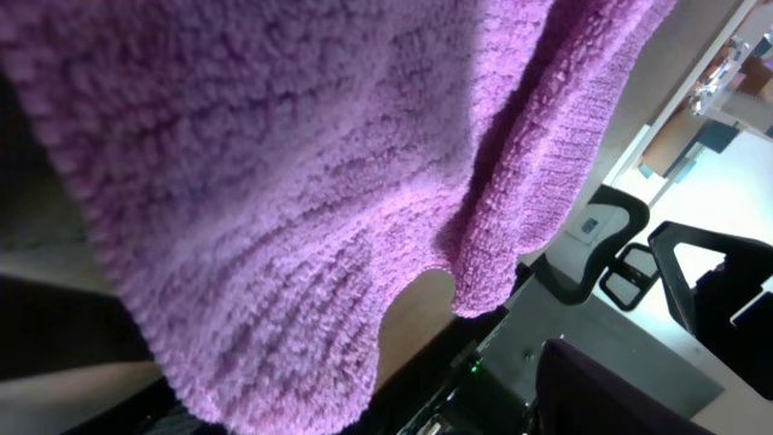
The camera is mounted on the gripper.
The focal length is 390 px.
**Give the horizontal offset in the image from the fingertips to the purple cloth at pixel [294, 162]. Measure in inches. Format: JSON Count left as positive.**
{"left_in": 0.6}

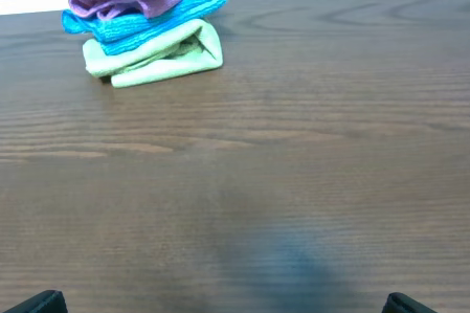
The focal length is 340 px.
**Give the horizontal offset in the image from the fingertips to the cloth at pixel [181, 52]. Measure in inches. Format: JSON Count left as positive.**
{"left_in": 1.8}

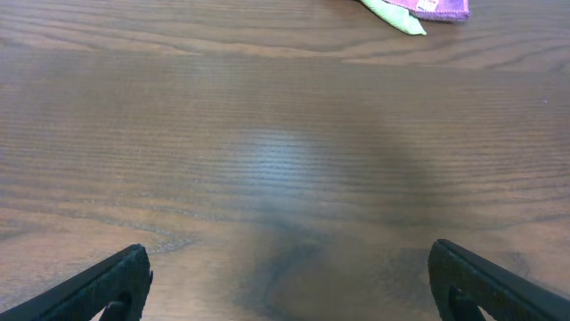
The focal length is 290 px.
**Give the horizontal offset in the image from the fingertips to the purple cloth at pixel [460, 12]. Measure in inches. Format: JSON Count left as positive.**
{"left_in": -7.5}

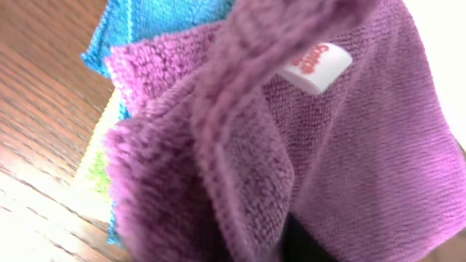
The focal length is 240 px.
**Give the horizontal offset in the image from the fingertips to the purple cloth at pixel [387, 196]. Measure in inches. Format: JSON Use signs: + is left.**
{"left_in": -2.7}

